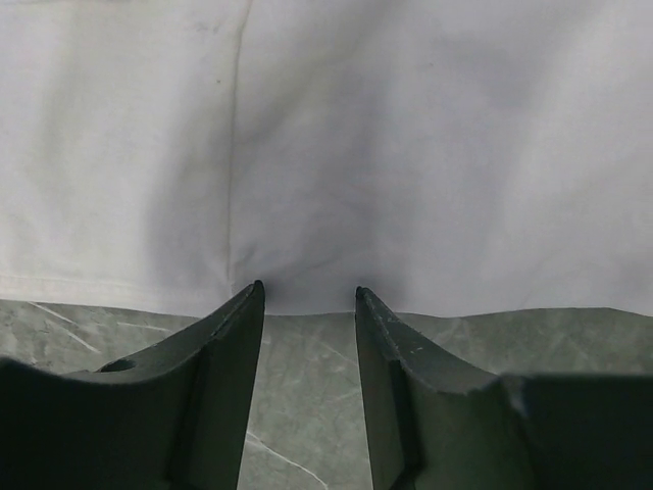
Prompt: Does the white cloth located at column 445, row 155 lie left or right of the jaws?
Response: right

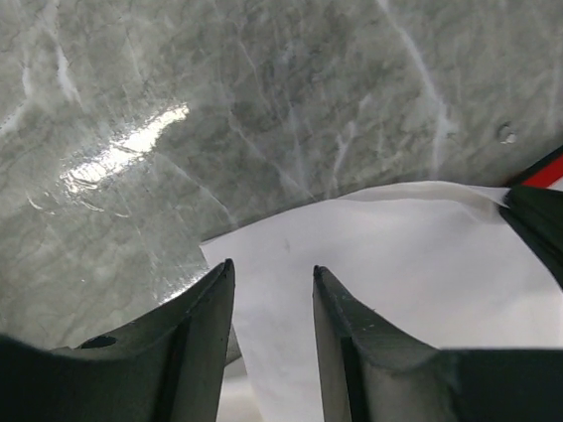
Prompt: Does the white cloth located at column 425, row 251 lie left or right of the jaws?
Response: right

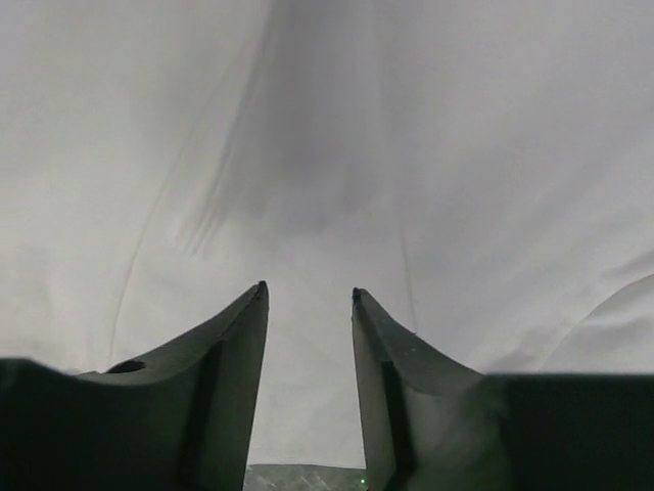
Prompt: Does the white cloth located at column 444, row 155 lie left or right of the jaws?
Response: right

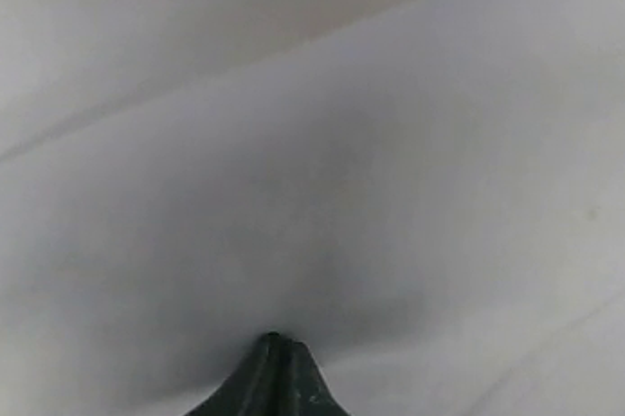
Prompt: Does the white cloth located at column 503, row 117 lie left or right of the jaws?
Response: right

